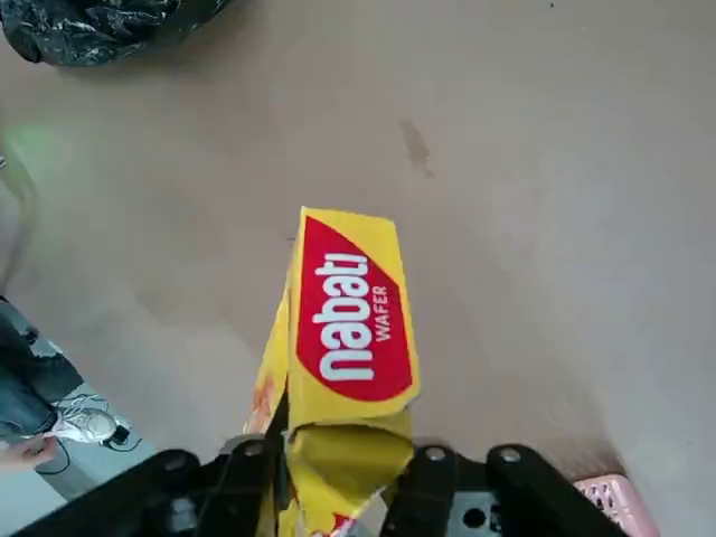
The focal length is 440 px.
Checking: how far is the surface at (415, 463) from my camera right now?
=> 10.4 centimeters
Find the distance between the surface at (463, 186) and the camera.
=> 53.3 centimeters
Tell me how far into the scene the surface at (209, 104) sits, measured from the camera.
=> 52.6 centimeters
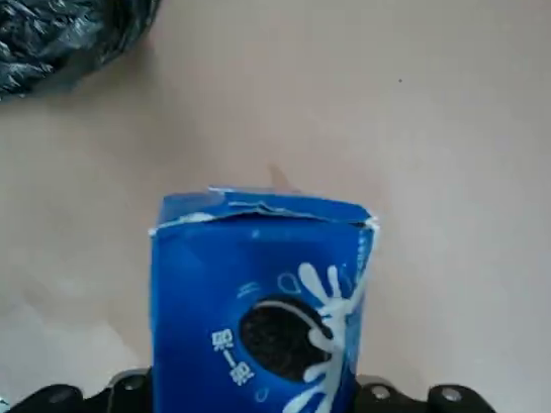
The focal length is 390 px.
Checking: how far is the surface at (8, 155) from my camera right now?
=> 53.7 centimeters
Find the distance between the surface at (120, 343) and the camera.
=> 67.3 centimeters
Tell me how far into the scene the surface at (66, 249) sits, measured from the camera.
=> 59.8 centimeters
